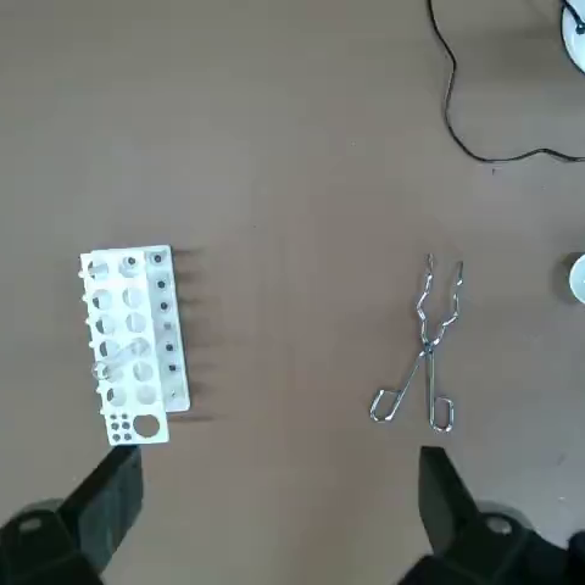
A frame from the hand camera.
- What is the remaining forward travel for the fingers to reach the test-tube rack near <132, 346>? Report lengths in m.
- Approximately 0.360m.
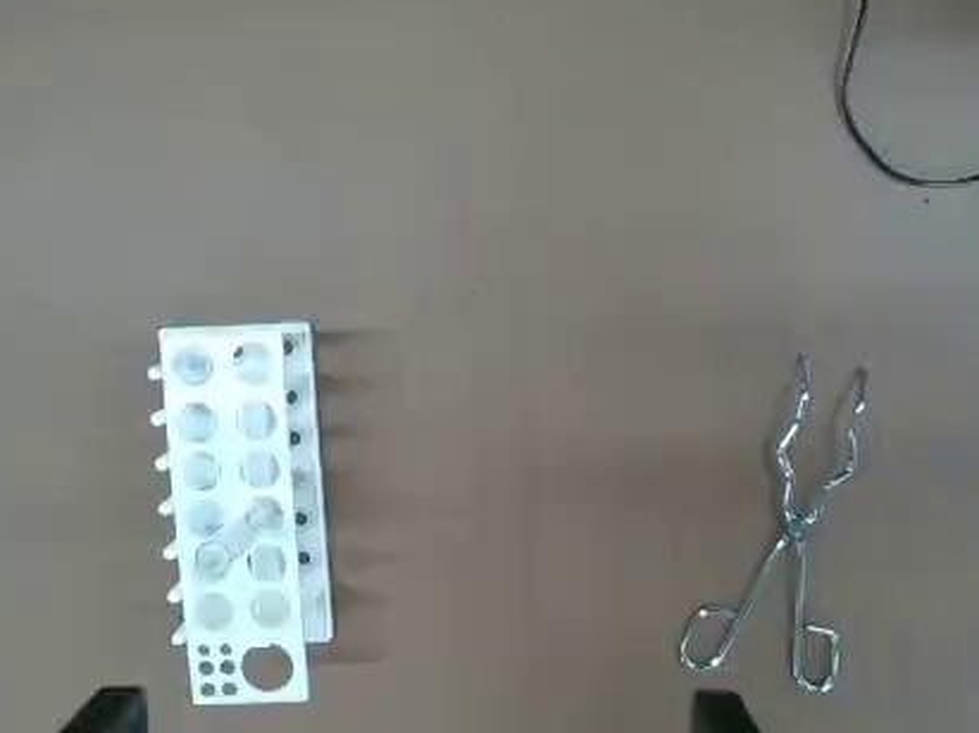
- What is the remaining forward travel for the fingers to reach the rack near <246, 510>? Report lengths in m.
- Approximately 0.372m.
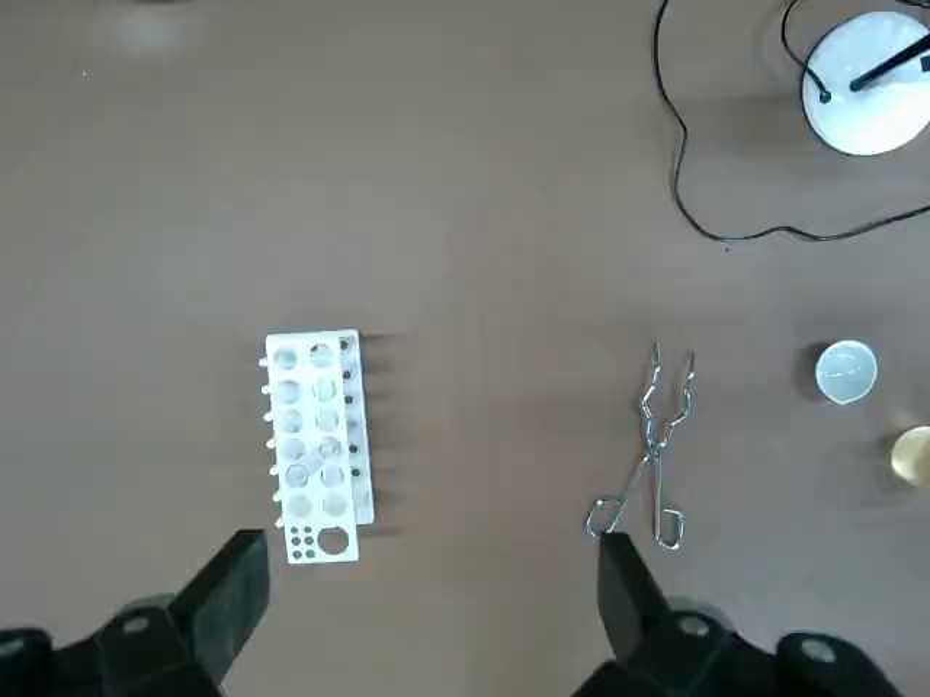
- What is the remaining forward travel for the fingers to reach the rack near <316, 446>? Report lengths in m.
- Approximately 0.372m.
